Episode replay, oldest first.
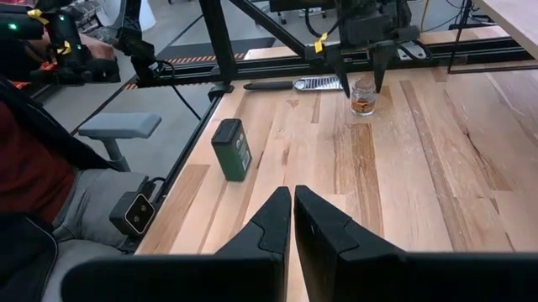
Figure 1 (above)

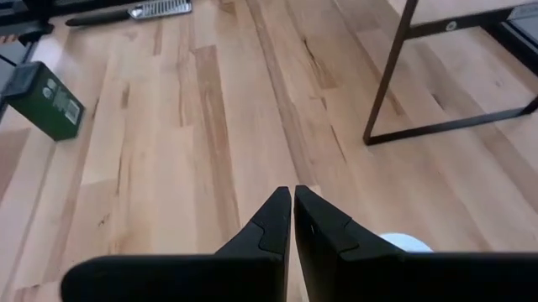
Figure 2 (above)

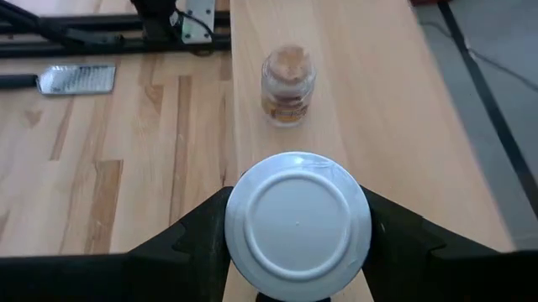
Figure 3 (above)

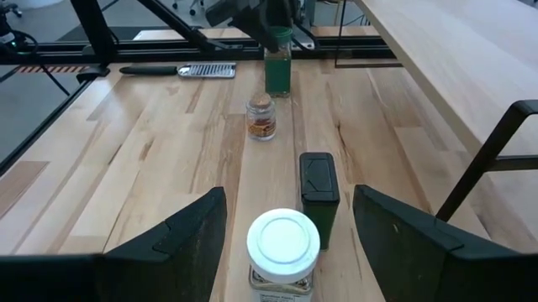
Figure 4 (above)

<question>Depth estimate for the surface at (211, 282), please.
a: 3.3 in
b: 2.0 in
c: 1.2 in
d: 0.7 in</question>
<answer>a: 3.3 in</answer>
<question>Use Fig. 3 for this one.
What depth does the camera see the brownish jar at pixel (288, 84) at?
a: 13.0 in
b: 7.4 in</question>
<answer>b: 7.4 in</answer>
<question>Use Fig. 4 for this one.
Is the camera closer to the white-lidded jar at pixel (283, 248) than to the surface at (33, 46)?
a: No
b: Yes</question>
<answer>b: Yes</answer>
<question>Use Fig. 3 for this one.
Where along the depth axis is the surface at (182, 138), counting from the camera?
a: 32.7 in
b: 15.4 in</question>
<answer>b: 15.4 in</answer>
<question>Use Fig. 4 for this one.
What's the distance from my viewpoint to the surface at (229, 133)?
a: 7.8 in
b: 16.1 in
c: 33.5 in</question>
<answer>b: 16.1 in</answer>
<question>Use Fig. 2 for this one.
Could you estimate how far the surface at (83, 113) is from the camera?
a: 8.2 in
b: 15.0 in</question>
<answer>b: 15.0 in</answer>
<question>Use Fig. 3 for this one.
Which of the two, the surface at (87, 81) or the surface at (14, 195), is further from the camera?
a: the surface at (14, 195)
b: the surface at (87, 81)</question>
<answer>b: the surface at (87, 81)</answer>
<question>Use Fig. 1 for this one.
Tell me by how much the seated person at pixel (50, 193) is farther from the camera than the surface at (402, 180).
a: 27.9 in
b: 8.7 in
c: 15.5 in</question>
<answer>b: 8.7 in</answer>
